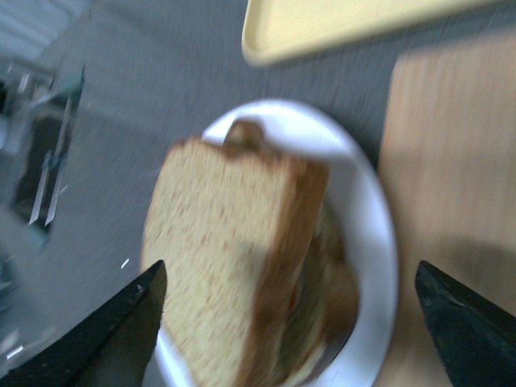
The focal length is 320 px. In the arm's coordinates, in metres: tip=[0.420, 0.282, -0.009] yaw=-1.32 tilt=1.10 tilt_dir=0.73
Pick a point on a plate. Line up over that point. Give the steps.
Plate: at (296, 126)
Spot straight below the gripper: (368, 289)
Gap right in the picture ≈ -0.031 m
Gap up in the picture ≈ 0.097 m
Picture right, in the arm's axes = (cos(yaw), sin(yaw)) = (cos(-1.32), sin(-1.32)) = (0.248, -0.969)
Picture up, in the arm's axes = (-sin(yaw), cos(yaw)) = (0.969, 0.248)
Move = gap right × picture right + gap up × picture up = -0.031 × (0.248, -0.969) + 0.097 × (0.969, 0.248) = (0.086, 0.054) m
Goal = tip + move = (0.420, 0.282) + (0.086, 0.054) = (0.506, 0.336) m
Length of the move = √(0.086² + 0.054²) = 0.102 m
Lined up to begin with (within 0.02 m)? 0.102 ≥ 0.02, so no
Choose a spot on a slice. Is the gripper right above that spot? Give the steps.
Slice: at (231, 218)
Spot straight below the gripper: (368, 289)
Gap right in the picture ≈ -0.044 m
Gap up in the picture ≈ 0.031 m
Picture right, in the arm's axes = (cos(yaw), sin(yaw)) = (cos(-1.32), sin(-1.32)) = (0.248, -0.969)
Picture up, in the arm's axes = (-sin(yaw), cos(yaw)) = (0.969, 0.248)
Move = gap right × picture right + gap up × picture up = -0.044 × (0.248, -0.969) + 0.031 × (0.969, 0.248) = (0.019, 0.050) m
Goal = tip + move = (0.420, 0.282) + (0.019, 0.050) = (0.439, 0.332) m
Length of the move = √(0.019² + 0.050²) = 0.053 m
Lined up (within 0.02 m)? 0.053 ≥ 0.02, so no
